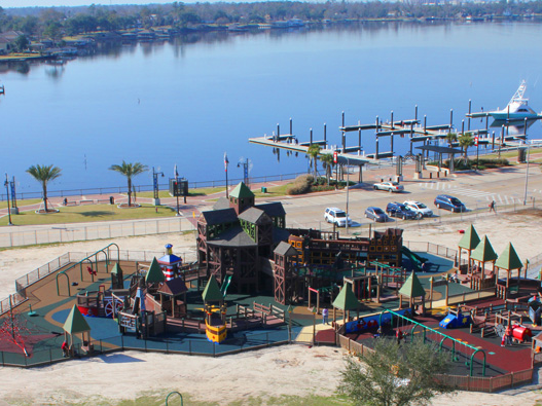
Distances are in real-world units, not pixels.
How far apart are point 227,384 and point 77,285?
19.3 metres

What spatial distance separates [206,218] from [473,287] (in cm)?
1885

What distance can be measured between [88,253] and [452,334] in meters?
29.9

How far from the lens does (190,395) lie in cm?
3433

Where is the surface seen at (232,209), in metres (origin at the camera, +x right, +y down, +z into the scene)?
(-2.67, 0.43, 50.94)

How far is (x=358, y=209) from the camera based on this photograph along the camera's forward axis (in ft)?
244

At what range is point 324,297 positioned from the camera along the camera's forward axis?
47.8 meters

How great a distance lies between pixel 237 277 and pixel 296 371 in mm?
13002

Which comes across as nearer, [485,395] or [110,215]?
[485,395]

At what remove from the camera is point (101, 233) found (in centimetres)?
6563

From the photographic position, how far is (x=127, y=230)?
6672cm

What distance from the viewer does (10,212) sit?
77170 mm

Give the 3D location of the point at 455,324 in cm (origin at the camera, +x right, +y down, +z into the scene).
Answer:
(1079, 711, 4276)

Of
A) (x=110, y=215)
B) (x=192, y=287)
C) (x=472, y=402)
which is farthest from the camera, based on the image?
(x=110, y=215)

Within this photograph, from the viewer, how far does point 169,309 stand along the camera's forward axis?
1768 inches

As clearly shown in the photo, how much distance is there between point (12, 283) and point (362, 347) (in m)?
26.6

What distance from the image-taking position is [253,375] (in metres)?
36.7

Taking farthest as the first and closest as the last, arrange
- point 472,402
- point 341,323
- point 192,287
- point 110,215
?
1. point 110,215
2. point 192,287
3. point 341,323
4. point 472,402

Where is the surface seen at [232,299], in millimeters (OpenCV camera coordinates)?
(-2529, 6416, 48223)

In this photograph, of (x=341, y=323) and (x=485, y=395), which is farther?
(x=341, y=323)

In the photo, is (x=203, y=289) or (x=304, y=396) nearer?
(x=304, y=396)

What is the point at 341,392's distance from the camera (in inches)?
1245

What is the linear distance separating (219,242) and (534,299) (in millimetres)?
20508
